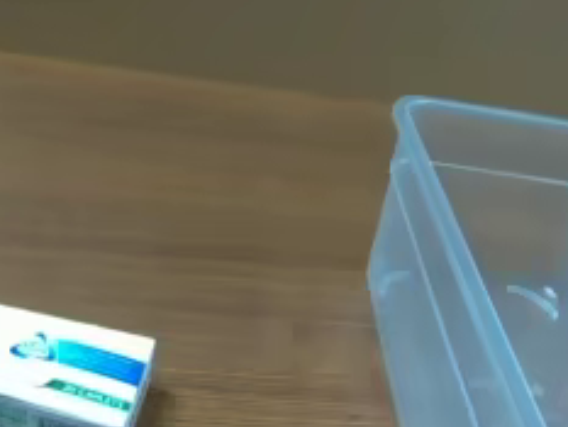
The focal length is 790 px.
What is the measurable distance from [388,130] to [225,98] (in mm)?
125

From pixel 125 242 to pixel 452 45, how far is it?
333 millimetres

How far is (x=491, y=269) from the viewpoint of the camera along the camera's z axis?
1.462 ft

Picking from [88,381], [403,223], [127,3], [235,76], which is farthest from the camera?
[235,76]

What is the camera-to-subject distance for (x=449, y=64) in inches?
24.85

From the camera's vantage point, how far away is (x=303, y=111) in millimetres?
600

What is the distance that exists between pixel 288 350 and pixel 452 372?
108 mm

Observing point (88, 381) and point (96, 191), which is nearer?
point (88, 381)

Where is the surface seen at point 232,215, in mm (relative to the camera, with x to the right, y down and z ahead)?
(-30, 1, 458)

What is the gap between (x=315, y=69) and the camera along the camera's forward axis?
24.45 inches

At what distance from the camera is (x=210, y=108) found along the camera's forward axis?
569 millimetres

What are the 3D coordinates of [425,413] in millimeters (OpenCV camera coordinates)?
(54, 77, 311)

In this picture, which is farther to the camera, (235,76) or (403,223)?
(235,76)

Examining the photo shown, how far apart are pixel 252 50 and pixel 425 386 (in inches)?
14.19

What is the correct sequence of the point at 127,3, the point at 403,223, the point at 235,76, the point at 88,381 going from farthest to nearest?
the point at 235,76 → the point at 127,3 → the point at 403,223 → the point at 88,381

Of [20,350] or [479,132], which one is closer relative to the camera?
[20,350]

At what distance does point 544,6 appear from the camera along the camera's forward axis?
612mm

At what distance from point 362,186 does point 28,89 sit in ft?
0.782

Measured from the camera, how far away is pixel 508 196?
16.50 inches

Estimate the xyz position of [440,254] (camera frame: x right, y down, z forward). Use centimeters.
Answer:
(5.8, 1.5, 30.1)

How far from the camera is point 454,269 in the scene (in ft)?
0.905

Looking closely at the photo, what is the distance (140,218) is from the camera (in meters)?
0.437

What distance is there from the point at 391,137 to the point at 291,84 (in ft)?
0.310
